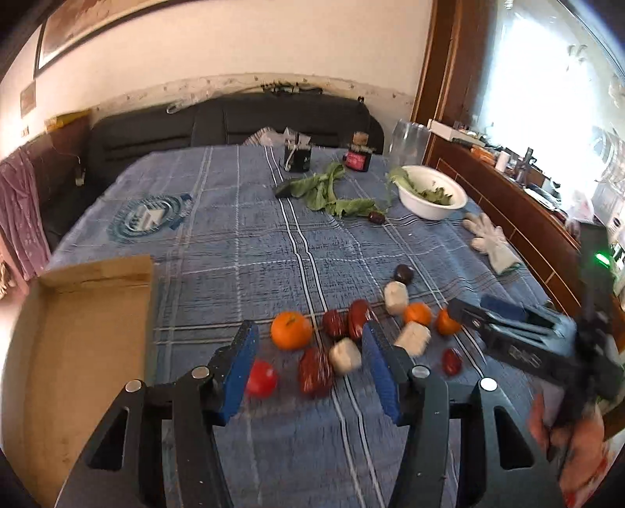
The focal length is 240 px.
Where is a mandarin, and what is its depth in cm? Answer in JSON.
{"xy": [291, 330], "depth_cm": 19.3}
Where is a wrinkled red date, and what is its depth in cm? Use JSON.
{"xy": [315, 376], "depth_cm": 16.7}
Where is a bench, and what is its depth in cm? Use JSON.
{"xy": [234, 242], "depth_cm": 30.0}
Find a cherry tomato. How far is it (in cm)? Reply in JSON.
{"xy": [260, 378], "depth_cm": 15.9}
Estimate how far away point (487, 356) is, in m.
0.205
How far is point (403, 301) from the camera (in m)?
0.235
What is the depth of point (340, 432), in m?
0.152
